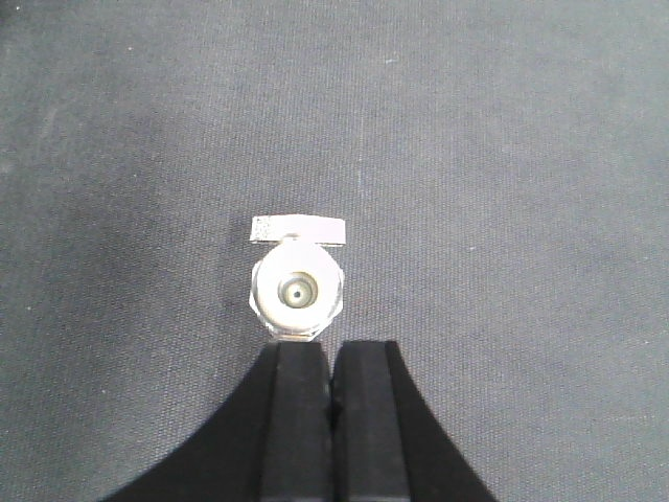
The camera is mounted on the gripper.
Q1. Estimate the distance from the camera to the valve. Report lengths in inches. If it isn't there, say "n/a".
A1. 9.8 inches

Q2. Please report the distance between the lens and the surface at (240, 384). Report lengths in inches.
A2. 3.4 inches

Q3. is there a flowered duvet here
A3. no

Q4. Which of these two is further from the camera: the surface at (89, 204), the surface at (108, 482)?
A4. the surface at (89, 204)

